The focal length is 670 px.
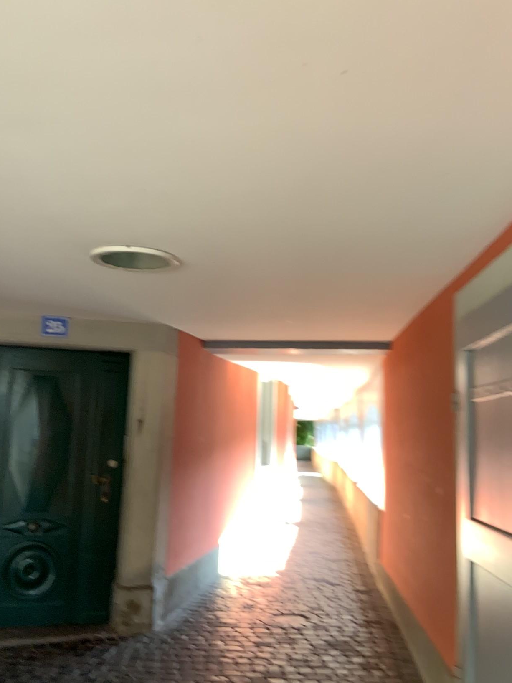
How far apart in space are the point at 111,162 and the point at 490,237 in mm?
1381

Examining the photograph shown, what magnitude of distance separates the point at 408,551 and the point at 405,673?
693mm

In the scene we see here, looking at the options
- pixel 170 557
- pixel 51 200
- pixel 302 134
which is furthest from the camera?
pixel 170 557

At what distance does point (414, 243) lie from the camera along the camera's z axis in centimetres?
260

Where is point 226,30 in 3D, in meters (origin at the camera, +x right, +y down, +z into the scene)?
(-0.05, -0.59, 1.29)

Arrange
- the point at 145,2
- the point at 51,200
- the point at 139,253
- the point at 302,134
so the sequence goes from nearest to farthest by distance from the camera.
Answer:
the point at 145,2 → the point at 302,134 → the point at 51,200 → the point at 139,253

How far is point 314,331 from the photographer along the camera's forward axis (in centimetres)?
470

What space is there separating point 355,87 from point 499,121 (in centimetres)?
39

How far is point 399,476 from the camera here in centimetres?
423

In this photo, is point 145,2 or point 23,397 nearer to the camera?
point 145,2

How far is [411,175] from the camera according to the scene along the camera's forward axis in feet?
6.36

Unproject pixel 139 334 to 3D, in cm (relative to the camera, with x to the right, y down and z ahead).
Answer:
(-81, -5, 469)

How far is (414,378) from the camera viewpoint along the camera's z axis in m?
4.00

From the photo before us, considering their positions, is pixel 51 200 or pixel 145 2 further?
pixel 51 200

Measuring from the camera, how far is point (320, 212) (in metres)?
2.29

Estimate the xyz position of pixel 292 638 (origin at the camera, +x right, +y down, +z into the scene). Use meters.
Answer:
(0.23, 1.86, 4.15)

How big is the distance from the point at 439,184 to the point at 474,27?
2.52 feet

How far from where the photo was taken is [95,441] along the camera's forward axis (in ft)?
15.2

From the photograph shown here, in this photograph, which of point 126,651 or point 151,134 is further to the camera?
point 126,651

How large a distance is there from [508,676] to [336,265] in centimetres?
171

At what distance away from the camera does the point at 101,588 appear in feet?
14.8

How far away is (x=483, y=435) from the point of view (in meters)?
2.61

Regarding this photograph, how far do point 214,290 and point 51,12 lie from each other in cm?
235
